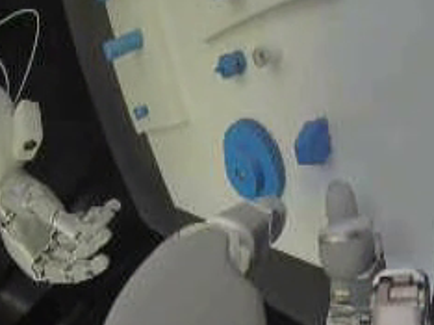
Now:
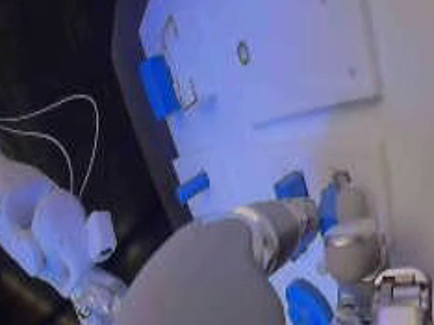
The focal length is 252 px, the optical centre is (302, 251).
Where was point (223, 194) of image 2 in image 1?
[156, 46]
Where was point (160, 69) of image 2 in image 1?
out of view
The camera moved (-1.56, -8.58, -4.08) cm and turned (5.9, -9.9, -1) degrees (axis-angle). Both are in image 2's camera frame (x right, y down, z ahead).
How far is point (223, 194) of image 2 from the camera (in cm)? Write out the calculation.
Match in image 1: (156, 46)
Lens distortion: too large to triangulate
Depth ~ 25.8 cm
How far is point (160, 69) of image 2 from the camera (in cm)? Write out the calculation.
Match in image 1: out of view, so can't triangulate
Depth ~ 22.4 cm
